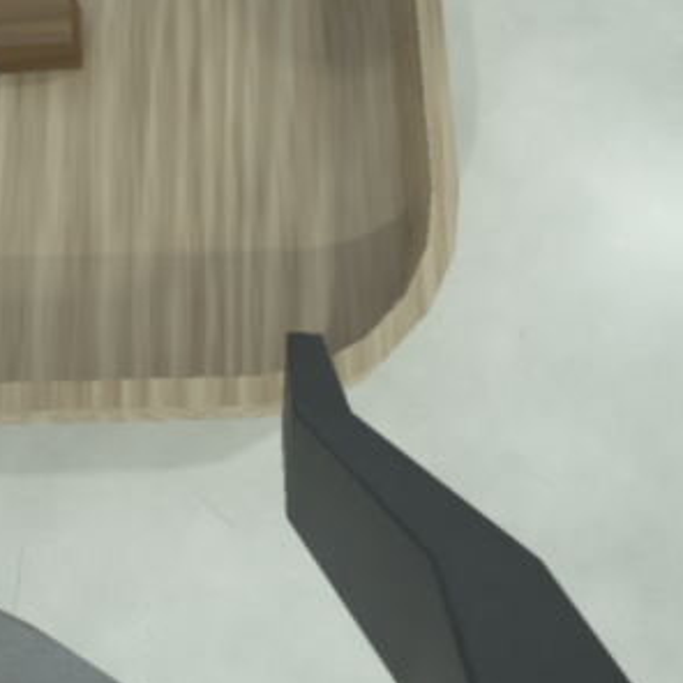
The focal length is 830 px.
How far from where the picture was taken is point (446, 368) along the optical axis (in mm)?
242

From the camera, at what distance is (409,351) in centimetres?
24.2

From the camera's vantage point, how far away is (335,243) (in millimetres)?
242

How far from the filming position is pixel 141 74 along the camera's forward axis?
245mm

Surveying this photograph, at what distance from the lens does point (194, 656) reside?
223 millimetres

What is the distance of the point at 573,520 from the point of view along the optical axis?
0.239 meters

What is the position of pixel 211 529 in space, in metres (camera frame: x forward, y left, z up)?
(0.229, 0.036, -0.051)

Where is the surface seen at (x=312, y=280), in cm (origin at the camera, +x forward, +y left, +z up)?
(24.0, 0.9, 1.8)

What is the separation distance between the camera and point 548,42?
26.3cm

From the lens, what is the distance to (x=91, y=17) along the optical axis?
247 millimetres
